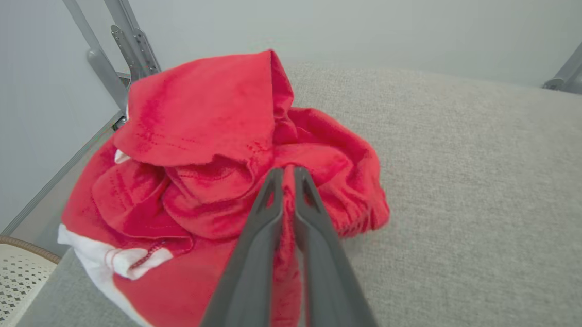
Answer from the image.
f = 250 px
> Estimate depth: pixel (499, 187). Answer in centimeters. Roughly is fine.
17 cm
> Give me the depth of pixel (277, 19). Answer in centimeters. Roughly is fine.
54 cm
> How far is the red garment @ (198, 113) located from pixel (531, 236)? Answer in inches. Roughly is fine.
8 in
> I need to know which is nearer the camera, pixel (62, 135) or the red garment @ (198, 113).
the red garment @ (198, 113)
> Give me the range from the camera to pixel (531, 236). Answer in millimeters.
147 mm
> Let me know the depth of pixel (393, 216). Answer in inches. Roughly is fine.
6 in
